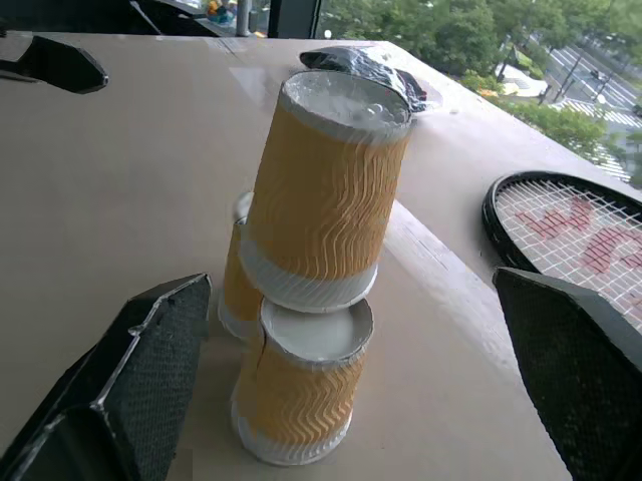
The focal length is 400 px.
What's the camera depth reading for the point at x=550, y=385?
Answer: 3.1 inches.
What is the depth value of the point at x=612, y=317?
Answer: 2.7 inches.
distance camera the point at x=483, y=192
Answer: 17.0 inches.
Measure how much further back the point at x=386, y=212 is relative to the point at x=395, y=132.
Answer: 0.9 inches.
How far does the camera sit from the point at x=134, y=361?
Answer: 2.6 inches.
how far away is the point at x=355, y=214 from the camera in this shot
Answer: 5.6 inches.
